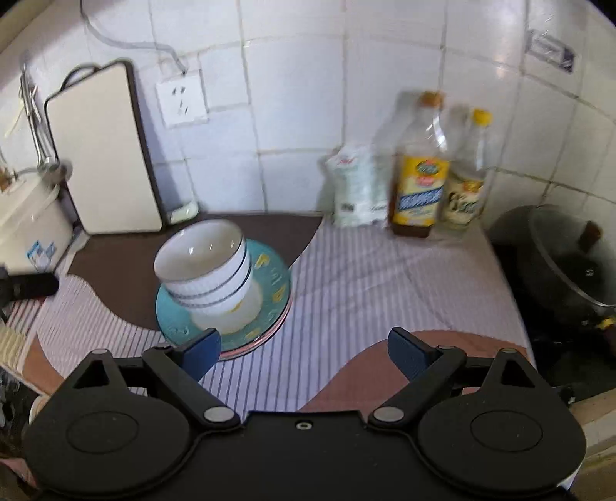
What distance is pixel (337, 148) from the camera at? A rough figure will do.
454mm
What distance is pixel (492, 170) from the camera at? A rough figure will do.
434mm
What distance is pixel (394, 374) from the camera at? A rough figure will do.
368mm
